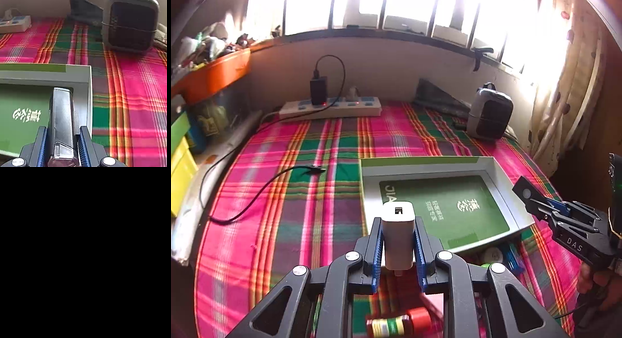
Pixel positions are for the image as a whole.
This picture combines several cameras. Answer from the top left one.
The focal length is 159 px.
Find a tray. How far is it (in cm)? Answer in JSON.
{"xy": [10, 73], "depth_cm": 26.1}
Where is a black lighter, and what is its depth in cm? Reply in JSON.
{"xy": [62, 124], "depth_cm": 11.4}
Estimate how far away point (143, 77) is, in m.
0.271
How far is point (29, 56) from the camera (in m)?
0.326
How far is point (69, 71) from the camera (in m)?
0.243
